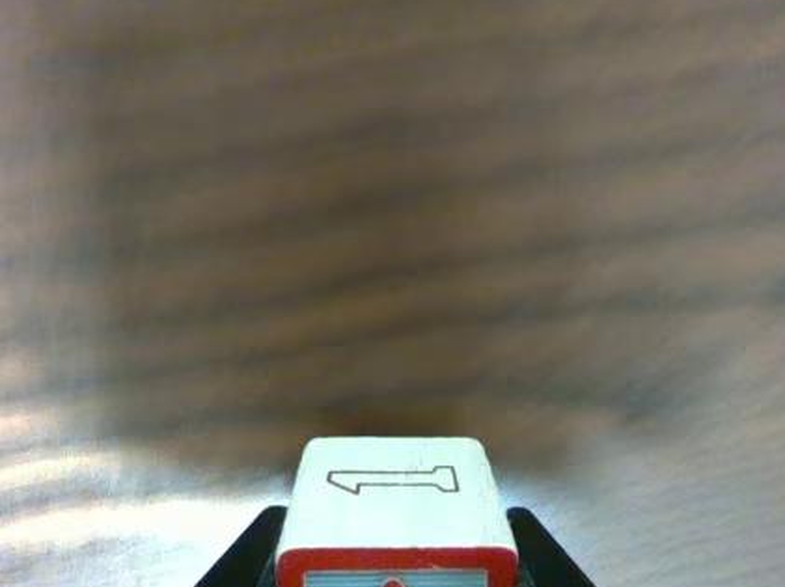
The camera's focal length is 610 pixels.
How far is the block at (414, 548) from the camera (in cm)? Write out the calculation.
Physical size: about 2.9 cm
Endpoints: (278, 548), (515, 548)
Size in pixels = 515 - 278 = 237 px
Distance = focal length * physical size / size in pixels = 610 * 2.9 / 237 = 7.5 cm
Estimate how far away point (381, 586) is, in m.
0.074
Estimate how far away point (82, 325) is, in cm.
10.3
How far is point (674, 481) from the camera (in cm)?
11.4
